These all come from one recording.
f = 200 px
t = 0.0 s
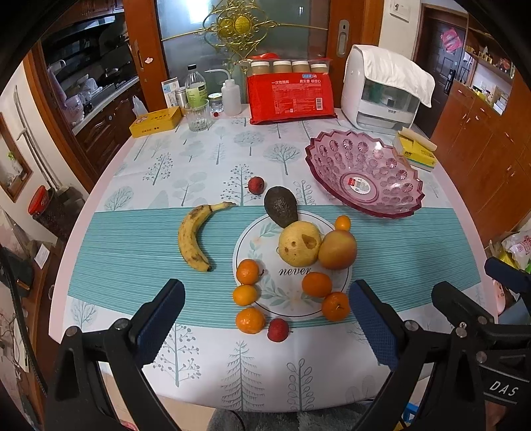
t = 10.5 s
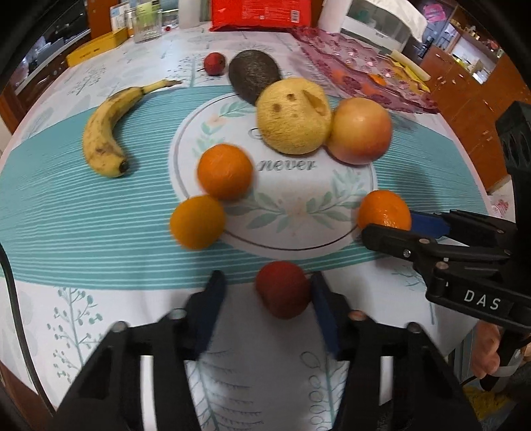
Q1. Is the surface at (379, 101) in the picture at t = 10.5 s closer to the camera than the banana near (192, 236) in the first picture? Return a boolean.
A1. true

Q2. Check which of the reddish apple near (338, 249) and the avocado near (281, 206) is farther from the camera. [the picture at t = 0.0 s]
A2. the avocado

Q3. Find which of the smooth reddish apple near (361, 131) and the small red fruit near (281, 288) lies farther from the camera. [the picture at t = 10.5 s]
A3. the smooth reddish apple

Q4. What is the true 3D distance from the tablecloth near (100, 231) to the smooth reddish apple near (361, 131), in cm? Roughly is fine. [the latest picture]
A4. 22 cm

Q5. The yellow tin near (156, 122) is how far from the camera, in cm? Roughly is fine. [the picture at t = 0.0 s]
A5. 57 cm

